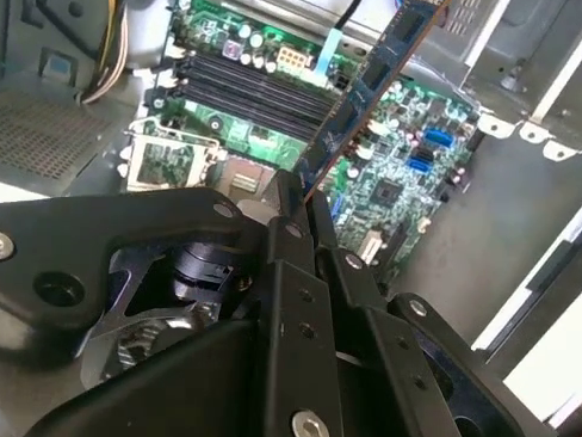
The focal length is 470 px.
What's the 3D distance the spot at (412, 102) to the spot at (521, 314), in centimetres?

17.1 cm

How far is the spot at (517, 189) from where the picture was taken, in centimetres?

Approximately 30.8 cm.

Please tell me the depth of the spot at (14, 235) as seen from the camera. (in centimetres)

Estimated at 7.2 cm.

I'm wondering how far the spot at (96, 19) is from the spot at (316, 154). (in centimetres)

About 25.0 cm, straight-line.

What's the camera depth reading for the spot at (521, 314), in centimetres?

Estimated at 24.9 cm.

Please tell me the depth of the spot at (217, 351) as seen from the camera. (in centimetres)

7.8 cm or so.

